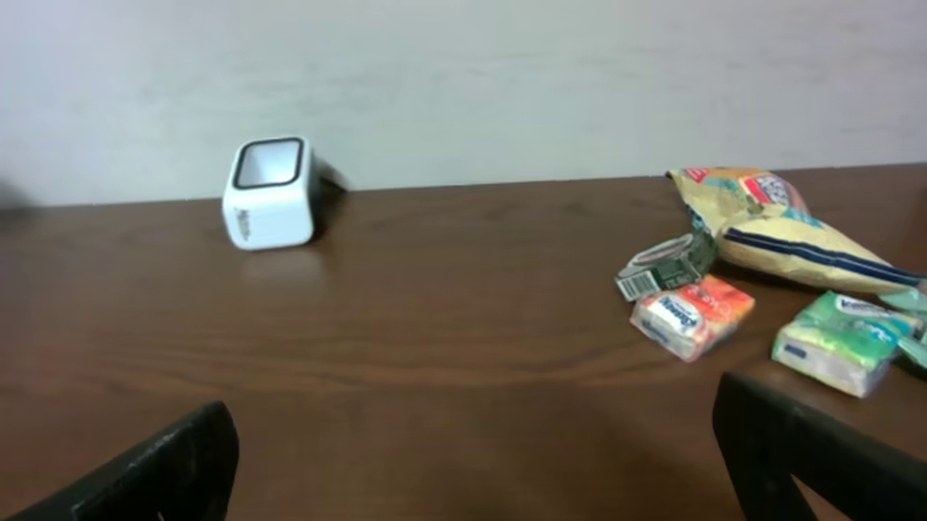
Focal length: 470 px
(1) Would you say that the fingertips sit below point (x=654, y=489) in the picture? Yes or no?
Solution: No.
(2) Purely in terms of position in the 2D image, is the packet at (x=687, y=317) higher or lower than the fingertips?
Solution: In the 2D image, the packet at (x=687, y=317) appears higher than the fingertips.
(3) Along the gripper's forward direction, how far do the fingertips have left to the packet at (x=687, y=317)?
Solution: In the gripper's forward direction, the gap from the tips to the packet at (x=687, y=317) measures 20.6 cm.
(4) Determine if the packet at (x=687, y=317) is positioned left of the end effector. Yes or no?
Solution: no
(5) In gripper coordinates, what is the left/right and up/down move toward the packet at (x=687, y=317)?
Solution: In the tool frame, pointing the fingers straight at the packet at (x=687, y=317) calls for a shift of 15.6 cm to the right and 10.0 cm down.
